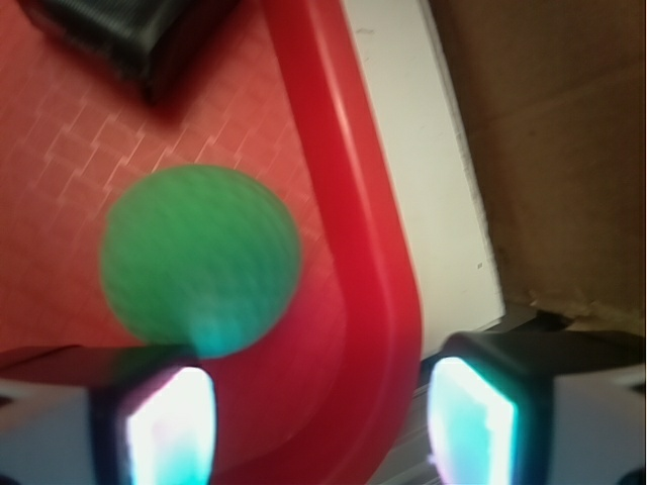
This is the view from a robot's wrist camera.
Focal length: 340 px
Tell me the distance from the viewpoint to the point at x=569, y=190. Roughly 9.8 centimetres
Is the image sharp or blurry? The image is rather blurry, especially around the round object and the fingertips.
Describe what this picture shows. A gripper's two fingers are over a red tray holding a green ball and a dark object, with a white surface and brown cardboard beside it.
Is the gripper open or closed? It's open.
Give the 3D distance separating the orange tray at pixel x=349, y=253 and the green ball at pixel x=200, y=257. Roughly 4.0 centimetres
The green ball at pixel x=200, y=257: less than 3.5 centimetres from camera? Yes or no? No
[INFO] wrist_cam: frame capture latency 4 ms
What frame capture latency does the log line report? 4 ms
